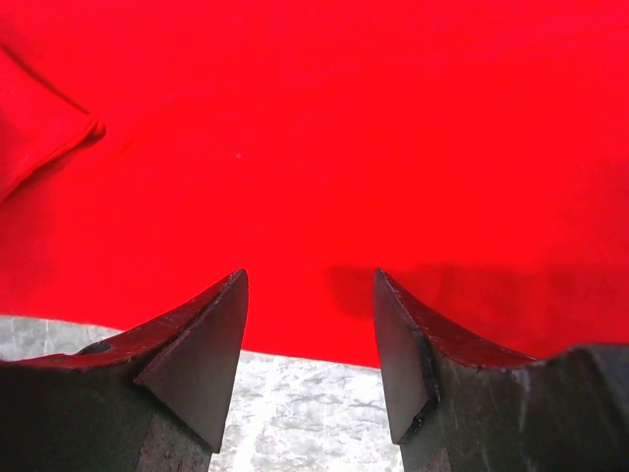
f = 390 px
Query: At what distance from the camera does the red hem seen at (309,354) appear? In mm, please. Return JSON.
Result: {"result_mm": 194}
Query: How far is the spot at (584,338) away from the spot at (592,330)? In mm, please. Return JSON.
Result: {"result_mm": 4}
Query: please estimate depth for the spot at (584,338)
In mm, please. Return JSON.
Result: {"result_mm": 155}
Query: What distance is there between the red hem seen at (309,354) and the spot at (77,320)? In mm, please. Return JSON.
Result: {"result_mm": 152}
Query: The spot at (250,442): less than 400 millimetres from camera? Return JSON.
Result: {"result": true}
Query: Please report the distance between the lens and the spot at (77,320). In mm, please. Return JSON.
Result: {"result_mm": 237}
